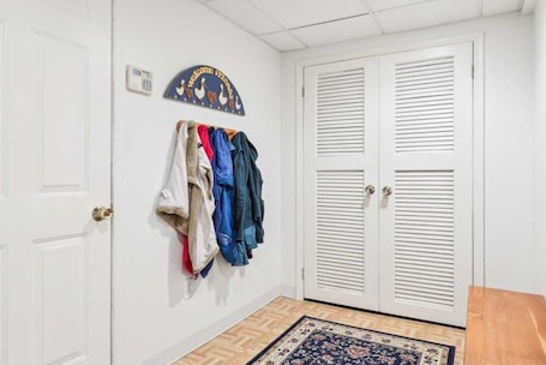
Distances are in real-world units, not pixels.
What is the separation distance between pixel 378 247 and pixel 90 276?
6.93 feet

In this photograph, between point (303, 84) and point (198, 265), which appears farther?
point (303, 84)

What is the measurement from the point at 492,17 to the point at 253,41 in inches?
70.2

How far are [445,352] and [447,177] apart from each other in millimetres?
1210

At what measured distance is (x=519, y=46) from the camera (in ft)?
8.18

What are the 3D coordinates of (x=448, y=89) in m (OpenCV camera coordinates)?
(1.32, -0.70, 2.71)

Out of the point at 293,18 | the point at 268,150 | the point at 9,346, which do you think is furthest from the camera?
the point at 268,150

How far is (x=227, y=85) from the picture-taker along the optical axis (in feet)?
8.59

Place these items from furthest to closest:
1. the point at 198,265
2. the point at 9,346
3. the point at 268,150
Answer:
1. the point at 268,150
2. the point at 198,265
3. the point at 9,346

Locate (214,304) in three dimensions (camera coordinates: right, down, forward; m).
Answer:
(-0.41, 0.85, 2.56)

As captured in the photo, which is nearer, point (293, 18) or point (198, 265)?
point (198, 265)

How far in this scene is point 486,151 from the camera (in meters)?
2.60

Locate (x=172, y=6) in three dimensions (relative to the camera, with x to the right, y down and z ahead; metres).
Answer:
(-0.61, -1.07, 2.21)

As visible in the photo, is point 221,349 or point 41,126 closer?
point 41,126

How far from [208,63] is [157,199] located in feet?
3.35

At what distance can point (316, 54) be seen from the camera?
3.22 meters

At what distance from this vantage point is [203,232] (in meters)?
2.27

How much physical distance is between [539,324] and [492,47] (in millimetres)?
1923

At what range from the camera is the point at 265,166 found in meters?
3.15

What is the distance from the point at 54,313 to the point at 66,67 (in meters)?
1.09

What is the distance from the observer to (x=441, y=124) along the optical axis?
2731 millimetres

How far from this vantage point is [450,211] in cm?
271

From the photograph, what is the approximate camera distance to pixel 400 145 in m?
2.86
